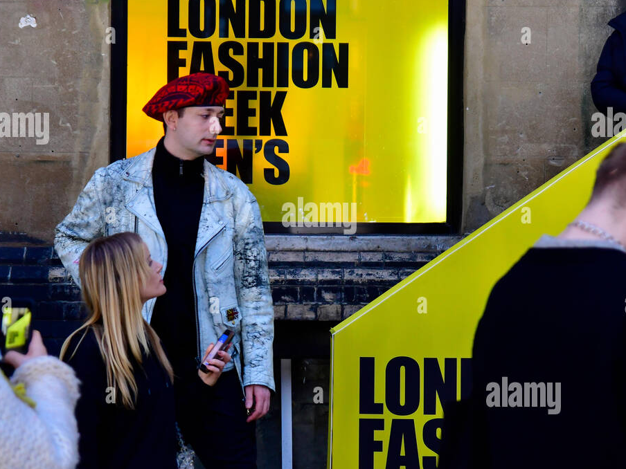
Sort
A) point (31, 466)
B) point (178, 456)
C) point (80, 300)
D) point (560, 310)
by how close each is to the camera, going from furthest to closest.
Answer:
point (80, 300), point (178, 456), point (560, 310), point (31, 466)

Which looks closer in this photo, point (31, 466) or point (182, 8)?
point (31, 466)

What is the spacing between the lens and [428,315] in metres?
4.63

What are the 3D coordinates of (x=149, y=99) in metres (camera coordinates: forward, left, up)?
(6.51, 1.20, 0.99)

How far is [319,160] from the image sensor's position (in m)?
6.50

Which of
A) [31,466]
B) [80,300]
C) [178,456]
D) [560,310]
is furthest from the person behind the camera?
[80,300]

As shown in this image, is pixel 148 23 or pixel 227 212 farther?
pixel 148 23

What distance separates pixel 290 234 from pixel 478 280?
2.08 metres

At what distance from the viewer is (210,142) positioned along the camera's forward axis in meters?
4.62

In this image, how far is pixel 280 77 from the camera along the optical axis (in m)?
6.49

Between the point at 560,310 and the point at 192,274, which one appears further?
the point at 192,274

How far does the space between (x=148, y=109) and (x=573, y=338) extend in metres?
2.78

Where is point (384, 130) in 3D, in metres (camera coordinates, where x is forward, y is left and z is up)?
(6.51, -0.52, 0.76)

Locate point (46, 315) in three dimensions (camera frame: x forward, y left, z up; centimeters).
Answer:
(588, 177, -54)

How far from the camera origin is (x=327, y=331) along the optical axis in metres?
6.03

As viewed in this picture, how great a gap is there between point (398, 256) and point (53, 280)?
237 centimetres

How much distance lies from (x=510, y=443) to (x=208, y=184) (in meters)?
2.20

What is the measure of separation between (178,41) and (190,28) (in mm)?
124

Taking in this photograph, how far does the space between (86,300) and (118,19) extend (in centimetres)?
356

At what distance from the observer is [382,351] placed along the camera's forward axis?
4.65 metres

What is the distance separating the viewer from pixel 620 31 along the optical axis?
18.9 ft

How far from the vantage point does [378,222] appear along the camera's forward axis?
6.48 m

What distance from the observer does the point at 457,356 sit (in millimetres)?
4618
